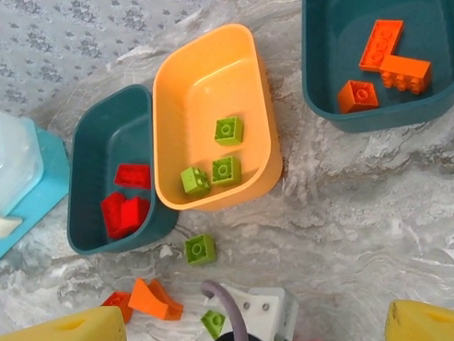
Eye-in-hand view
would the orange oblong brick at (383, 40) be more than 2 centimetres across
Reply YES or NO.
YES
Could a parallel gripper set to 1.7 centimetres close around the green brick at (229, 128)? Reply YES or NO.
NO
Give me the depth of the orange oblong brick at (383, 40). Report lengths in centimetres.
42.2
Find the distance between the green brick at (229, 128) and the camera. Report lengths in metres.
0.477
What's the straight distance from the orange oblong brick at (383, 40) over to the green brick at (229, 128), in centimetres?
21.5
